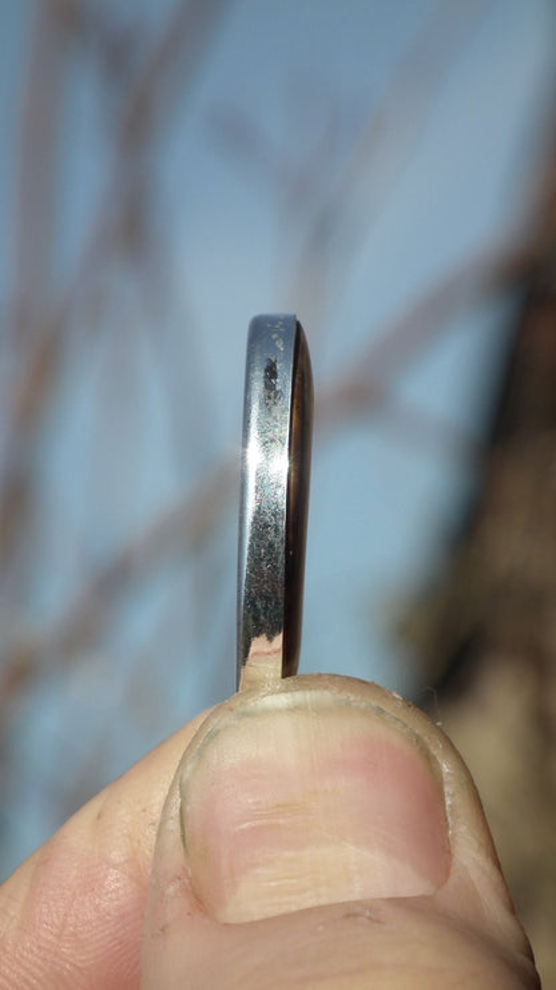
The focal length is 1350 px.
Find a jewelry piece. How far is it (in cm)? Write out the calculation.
Pixel: (273, 499)
Edge pixels: (265, 684), (281, 315)
Span in the image = sqrt((281 - 265)**2 + (684 - 315)**2) = 369 px
Physical span ~ 2.1 cm
Distance from the camera = focal length * physical span / span in the image = 1350 * 2.1 / 369 = 7.7 cm
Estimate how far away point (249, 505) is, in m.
0.076
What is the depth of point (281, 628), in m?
0.077
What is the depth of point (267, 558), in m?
0.077
